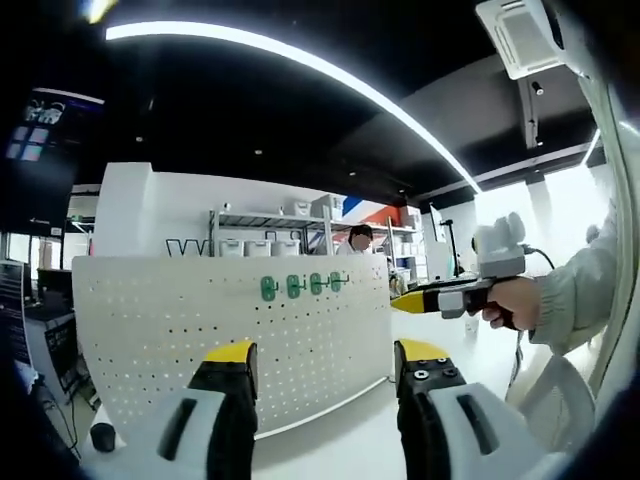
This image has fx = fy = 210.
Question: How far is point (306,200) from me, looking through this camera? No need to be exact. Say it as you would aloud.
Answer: three hundred sixty centimetres

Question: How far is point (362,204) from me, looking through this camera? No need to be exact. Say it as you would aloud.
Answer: four hundred sixty-two centimetres

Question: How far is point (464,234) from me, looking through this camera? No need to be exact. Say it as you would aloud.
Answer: four hundred sixty-seven centimetres

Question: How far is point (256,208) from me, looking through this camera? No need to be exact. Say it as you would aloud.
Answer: three hundred three centimetres

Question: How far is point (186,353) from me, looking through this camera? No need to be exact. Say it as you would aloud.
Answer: twenty-five centimetres

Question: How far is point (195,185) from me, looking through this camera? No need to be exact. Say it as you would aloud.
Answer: two hundred fifty centimetres

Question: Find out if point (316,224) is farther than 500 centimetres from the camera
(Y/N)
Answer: N

